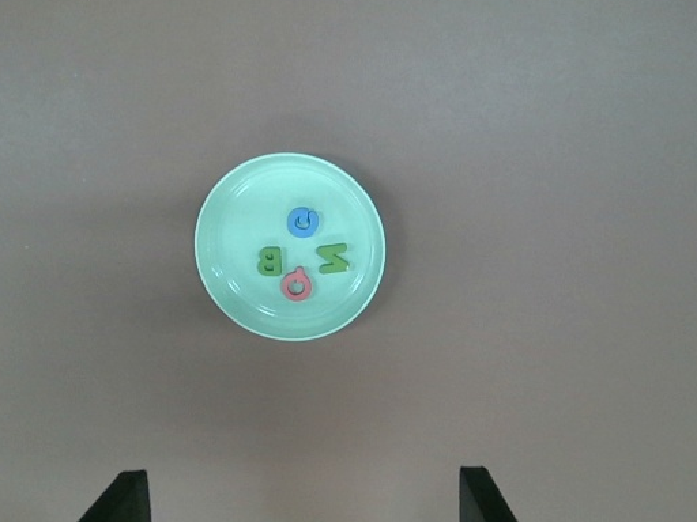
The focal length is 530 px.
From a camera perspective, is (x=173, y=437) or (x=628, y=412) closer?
(x=628, y=412)

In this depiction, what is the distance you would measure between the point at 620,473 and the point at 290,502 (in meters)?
0.397

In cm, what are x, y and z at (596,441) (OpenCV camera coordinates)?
(28.7, 20.9, 60.1)

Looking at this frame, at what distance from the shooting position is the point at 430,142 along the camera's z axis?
0.538m

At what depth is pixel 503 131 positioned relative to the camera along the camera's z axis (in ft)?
1.744

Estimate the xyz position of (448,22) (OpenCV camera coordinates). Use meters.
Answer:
(0.095, -0.227, 0.512)

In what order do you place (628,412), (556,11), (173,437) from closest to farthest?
(556,11) < (628,412) < (173,437)

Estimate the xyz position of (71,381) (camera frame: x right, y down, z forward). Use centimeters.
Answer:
(-33.7, 14.7, 62.5)

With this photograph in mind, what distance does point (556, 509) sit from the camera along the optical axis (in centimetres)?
62.5

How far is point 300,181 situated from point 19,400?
44.9 centimetres

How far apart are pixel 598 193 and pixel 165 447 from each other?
57.5 centimetres

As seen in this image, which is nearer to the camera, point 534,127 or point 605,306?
point 534,127

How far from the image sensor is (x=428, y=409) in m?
0.605

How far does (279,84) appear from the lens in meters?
0.534

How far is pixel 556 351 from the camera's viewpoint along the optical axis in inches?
22.82

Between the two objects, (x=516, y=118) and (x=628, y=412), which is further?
(x=628, y=412)

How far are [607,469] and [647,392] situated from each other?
4.17 inches

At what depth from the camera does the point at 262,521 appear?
65.4 cm

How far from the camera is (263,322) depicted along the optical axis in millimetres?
573

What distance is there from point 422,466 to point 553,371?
0.190 metres

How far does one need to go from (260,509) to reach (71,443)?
0.253 m

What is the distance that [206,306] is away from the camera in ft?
1.942

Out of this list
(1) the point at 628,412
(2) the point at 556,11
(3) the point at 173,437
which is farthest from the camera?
(3) the point at 173,437
